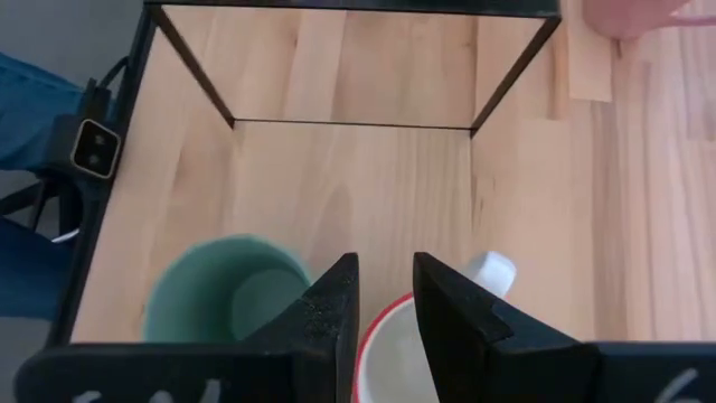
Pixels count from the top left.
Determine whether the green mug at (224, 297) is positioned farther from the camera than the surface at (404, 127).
No

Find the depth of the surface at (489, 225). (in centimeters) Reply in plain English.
The depth of the surface at (489, 225) is 32.9cm.

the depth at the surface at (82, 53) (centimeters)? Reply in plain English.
Looking through the camera, the surface at (82, 53) is about 124.5cm away.

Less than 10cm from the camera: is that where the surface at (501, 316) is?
Yes

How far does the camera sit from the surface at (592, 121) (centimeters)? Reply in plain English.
Relative to the camera, the surface at (592, 121) sits at a depth of 35.2cm.

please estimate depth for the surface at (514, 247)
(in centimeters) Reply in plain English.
The estimated depth of the surface at (514, 247) from the camera is 32.4cm.

